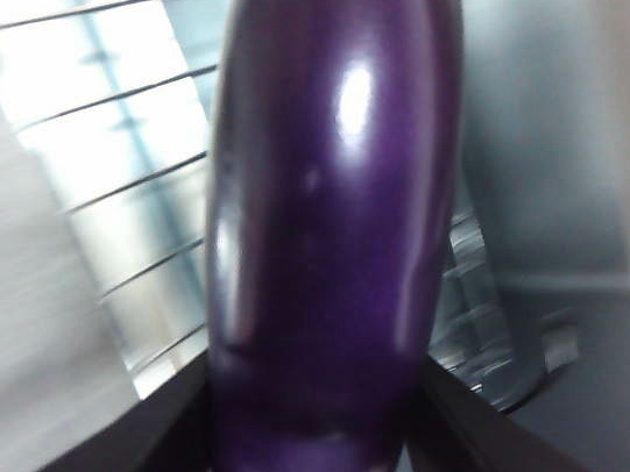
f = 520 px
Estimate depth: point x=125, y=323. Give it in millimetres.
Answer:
221 mm
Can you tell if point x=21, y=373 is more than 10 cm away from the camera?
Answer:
yes
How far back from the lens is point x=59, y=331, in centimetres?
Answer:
20.3 cm
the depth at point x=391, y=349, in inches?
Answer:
3.2 in
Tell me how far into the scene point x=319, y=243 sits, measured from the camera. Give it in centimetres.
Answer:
7.5 cm
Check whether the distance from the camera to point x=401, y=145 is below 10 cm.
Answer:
yes
